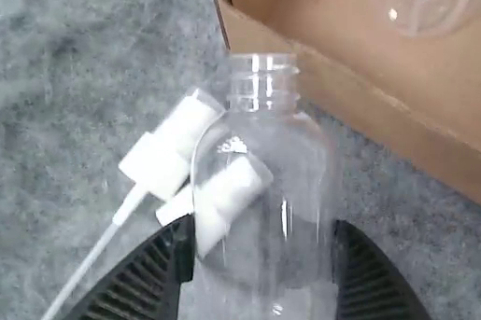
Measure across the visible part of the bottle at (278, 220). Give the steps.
True size ≈ 4.3 cm
Edge pixels: (195, 223), (332, 219)
Size in the image = √((332 − 195)² + (223 − 219)²) = 137 px
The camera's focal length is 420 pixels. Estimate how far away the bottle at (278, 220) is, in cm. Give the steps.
Depth = focal length × true size / size in the image = 420 × 4.3 / 137 = 13.2 cm
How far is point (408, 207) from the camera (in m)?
0.165
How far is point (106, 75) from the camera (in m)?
0.176
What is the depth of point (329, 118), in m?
0.171
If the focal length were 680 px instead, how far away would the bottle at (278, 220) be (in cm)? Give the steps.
Depth = focal length × true size / size in the image = 680 × 4.3 / 137 = 21.3 cm
